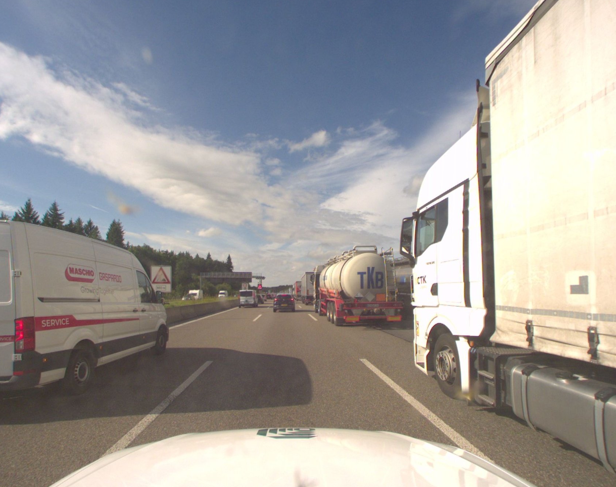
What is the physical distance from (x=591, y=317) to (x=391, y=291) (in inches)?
503

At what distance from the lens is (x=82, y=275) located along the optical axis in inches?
217

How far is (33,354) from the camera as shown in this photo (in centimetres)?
414

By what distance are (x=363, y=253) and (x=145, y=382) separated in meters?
10.8

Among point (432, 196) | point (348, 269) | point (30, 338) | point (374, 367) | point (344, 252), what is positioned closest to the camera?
point (30, 338)

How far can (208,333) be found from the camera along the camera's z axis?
44.6 ft

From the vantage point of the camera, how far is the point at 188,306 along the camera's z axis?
23636 millimetres

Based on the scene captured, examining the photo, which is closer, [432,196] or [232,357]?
[432,196]

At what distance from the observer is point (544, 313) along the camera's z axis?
3.24 meters

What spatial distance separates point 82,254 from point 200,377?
290 centimetres

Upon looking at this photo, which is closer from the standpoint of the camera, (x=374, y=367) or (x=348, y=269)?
(x=374, y=367)

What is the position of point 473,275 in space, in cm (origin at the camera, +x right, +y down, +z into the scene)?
(201, 40, 450)

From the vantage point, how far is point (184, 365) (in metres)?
7.23

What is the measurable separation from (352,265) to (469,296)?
1038cm

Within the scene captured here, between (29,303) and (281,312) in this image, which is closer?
(29,303)

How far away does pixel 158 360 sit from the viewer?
793 centimetres

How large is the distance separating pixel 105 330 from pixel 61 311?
1.21 meters

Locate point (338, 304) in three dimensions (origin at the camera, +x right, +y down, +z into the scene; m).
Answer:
(1.35, 2.73, 15.92)

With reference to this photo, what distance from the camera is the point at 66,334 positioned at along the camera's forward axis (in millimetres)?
4770

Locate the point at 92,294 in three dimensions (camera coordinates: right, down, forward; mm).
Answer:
(-3609, 839, 5673)

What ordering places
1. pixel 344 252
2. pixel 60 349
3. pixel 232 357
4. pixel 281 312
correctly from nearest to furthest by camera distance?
pixel 60 349
pixel 232 357
pixel 344 252
pixel 281 312

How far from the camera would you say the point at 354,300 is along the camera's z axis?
15146 millimetres

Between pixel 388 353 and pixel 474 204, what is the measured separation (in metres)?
5.25
